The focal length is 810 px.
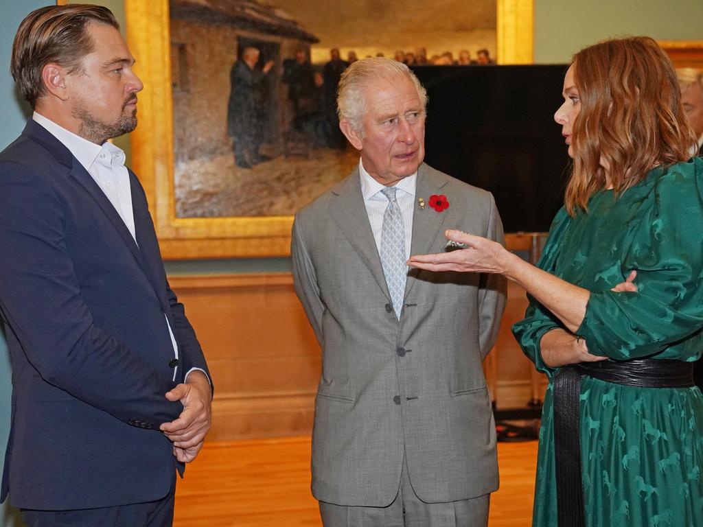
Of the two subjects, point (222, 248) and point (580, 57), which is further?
point (222, 248)

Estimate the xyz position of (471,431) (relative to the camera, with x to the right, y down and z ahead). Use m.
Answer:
(0.38, 0.53, 2.56)

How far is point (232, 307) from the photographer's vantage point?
6.16m

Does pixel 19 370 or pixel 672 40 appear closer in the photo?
pixel 19 370

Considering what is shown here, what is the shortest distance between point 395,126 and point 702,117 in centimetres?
267

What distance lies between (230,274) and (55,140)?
4046mm

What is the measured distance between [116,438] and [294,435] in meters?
4.30

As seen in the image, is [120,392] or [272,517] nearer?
[120,392]

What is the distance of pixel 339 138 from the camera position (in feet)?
20.4

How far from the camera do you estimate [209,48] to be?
5.96 meters

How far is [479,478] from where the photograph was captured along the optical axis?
8.35ft

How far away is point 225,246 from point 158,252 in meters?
3.72

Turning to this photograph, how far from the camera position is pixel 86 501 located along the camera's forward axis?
2.00 metres

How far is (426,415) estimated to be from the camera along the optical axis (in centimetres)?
252

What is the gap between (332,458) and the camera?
2559 millimetres

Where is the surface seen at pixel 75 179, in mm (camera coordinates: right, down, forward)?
(-709, -216, 2082)

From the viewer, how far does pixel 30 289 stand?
75.4 inches

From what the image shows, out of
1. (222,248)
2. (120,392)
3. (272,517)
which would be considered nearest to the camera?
(120,392)

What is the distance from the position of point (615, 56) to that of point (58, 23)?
1488mm

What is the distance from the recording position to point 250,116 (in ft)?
19.9

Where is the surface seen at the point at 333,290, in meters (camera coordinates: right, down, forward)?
(-0.06, 0.09, 2.63)

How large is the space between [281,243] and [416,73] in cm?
176

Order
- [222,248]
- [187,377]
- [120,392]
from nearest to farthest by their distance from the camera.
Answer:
[120,392]
[187,377]
[222,248]
